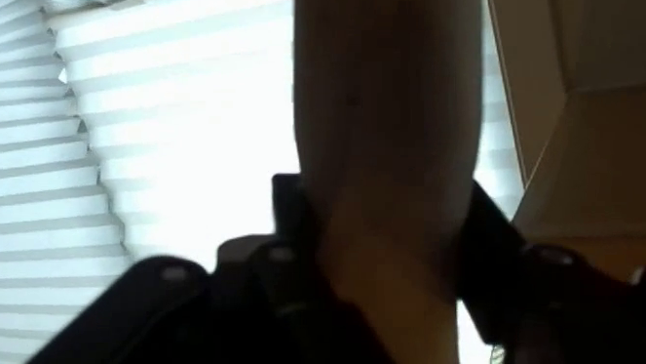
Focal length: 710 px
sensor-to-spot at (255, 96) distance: 1042mm
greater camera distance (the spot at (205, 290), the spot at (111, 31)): The spot at (111, 31)
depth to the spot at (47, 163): 1264mm
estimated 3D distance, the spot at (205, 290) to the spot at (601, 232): 493mm
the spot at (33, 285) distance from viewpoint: 1397mm
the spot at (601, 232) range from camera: 556mm
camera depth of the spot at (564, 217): 586mm
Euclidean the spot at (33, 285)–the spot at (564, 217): 1131mm
